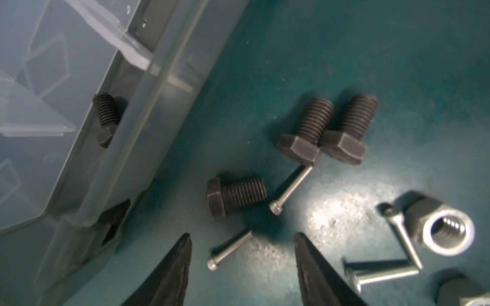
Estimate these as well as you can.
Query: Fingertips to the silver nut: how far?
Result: The gap is 4.4in.
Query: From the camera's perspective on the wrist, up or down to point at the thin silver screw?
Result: In the picture, down.
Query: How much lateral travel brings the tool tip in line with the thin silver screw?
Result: That's 0.3in to the left.
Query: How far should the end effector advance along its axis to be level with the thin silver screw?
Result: Looks like 0.5in.
